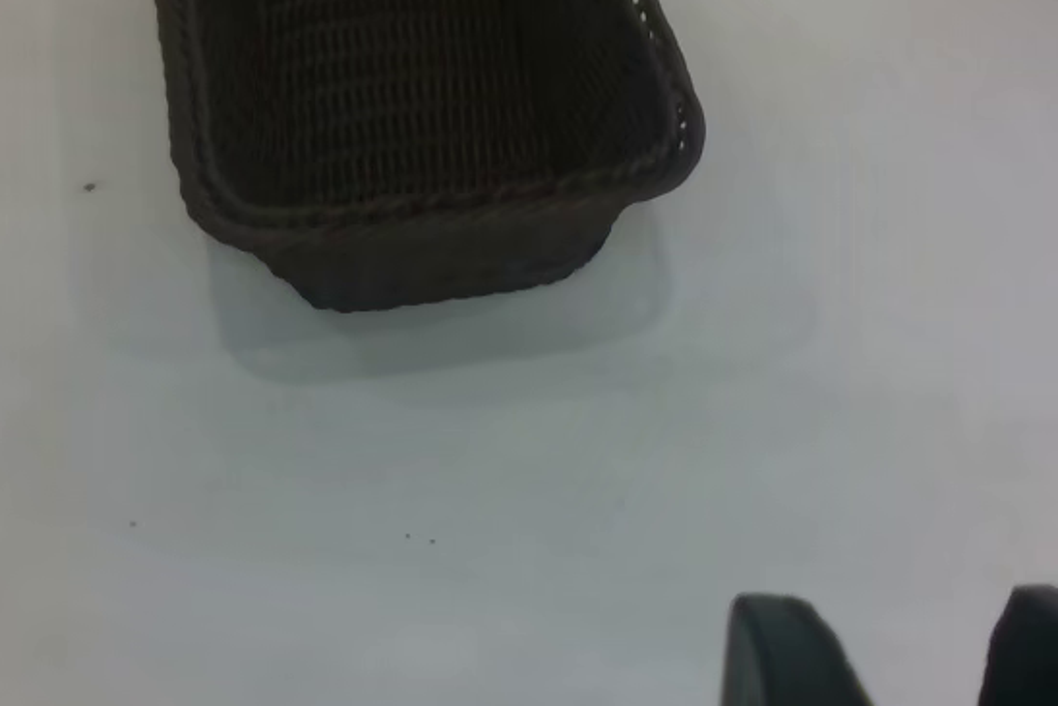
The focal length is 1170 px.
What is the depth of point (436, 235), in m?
0.419
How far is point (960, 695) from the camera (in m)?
0.439
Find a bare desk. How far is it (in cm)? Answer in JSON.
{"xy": [403, 592], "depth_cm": 45.5}
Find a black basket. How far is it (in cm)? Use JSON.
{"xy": [422, 235], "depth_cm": 41.6}
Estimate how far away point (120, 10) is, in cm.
60.6
